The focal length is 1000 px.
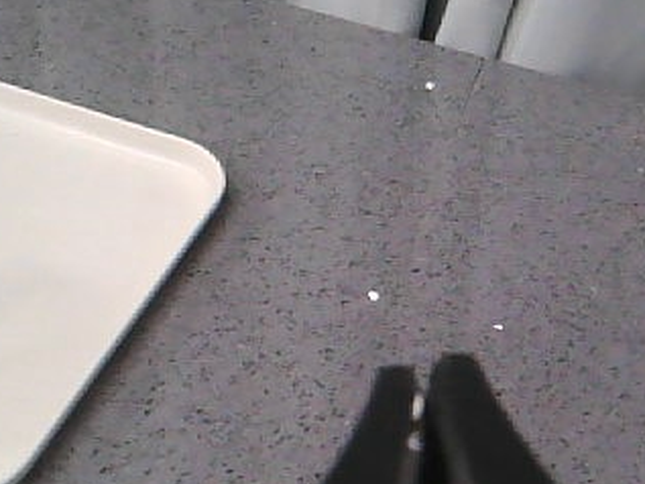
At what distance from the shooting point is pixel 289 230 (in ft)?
1.586

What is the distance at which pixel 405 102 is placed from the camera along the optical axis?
578mm

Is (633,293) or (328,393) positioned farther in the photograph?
(633,293)

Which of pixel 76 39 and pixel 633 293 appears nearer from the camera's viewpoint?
pixel 633 293

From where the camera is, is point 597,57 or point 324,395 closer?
point 324,395

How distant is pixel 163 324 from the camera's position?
16.98 inches

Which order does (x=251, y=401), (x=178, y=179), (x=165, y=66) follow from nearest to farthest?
(x=251, y=401) < (x=178, y=179) < (x=165, y=66)

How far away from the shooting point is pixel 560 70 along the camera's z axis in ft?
2.054

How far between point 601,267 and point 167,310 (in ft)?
0.691

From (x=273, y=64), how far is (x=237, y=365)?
230mm

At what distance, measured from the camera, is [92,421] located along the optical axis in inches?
15.45

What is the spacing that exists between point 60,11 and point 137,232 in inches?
8.00

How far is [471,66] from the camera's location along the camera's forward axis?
2.019ft

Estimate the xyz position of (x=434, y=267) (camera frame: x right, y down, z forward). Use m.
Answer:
(0.053, 0.012, 0.477)

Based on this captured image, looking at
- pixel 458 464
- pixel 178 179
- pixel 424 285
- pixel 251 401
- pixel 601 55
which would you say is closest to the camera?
pixel 458 464

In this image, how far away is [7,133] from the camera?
50.9cm

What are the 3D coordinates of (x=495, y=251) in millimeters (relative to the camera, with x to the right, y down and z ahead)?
(85, 5, 491)

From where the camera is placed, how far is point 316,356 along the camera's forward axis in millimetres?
427

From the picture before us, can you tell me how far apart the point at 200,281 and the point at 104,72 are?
0.561 ft

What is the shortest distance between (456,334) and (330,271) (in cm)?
6.6

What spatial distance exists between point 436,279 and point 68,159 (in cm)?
18.8

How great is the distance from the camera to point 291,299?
45.1 cm

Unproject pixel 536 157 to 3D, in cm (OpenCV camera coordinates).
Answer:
(12.0, -4.7, 55.2)
